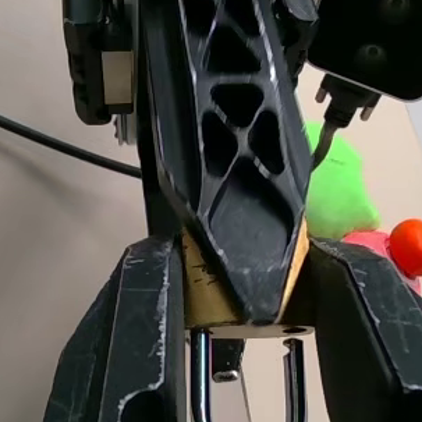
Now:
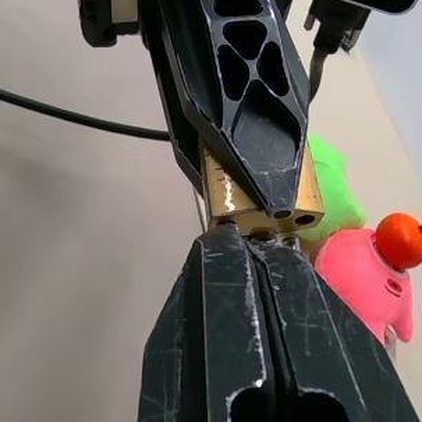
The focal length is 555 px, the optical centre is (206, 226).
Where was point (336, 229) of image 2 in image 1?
[350, 230]
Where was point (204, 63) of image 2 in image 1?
moved
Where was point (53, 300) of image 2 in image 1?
[59, 291]
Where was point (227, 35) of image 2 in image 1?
moved
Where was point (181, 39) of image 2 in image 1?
moved
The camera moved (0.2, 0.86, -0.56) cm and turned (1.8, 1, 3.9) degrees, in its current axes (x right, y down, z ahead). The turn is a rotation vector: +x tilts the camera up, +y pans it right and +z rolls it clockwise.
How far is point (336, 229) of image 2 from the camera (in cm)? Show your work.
In image 1: (350, 230)
Lens distortion: small
With the camera's turn undone = (350, 230) rotated by (-1.8, -1, -3.9) degrees = (340, 238)
Disparity in y = 238 - 229 = 9 px, too small to triangulate
Estimated depth ≈ 40.9 cm
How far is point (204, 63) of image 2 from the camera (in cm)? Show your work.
In image 1: it moved, so can't triangulate
Estimated depth ≈ 11.9 cm
